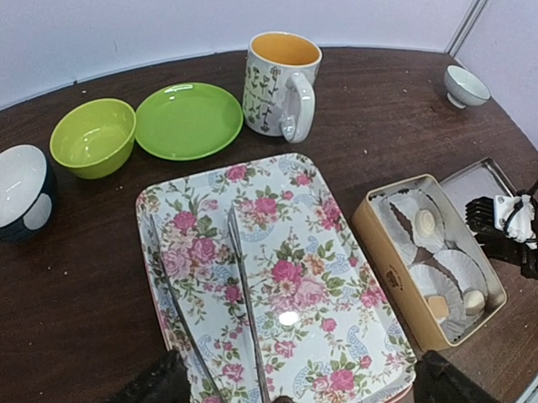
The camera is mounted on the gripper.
How far away is the bowl at pixel <94, 137> from the hand's fingertips? [centimetres]
39.0
Give the horizontal offset in the image from the fingertips to the flowered tray at pixel <350, 373>. [centimetres] Count right as positive.
4.7
How far does the arm still need to advance before the fingertips are even with the flowered tray at pixel <350, 373>? [centimetres]
11.6
My camera shows the flowered tray at pixel <350, 373>; should I move up or down in this frame to point straight at it?
down
